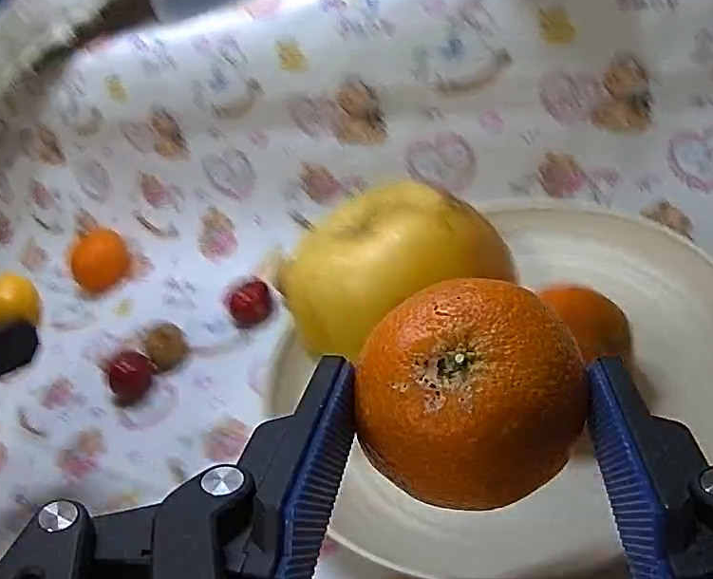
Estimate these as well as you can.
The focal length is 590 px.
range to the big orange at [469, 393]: 105 millimeters
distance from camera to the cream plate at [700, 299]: 213 millimeters
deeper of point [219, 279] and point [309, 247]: point [219, 279]
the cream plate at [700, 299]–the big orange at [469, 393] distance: 163 millimeters
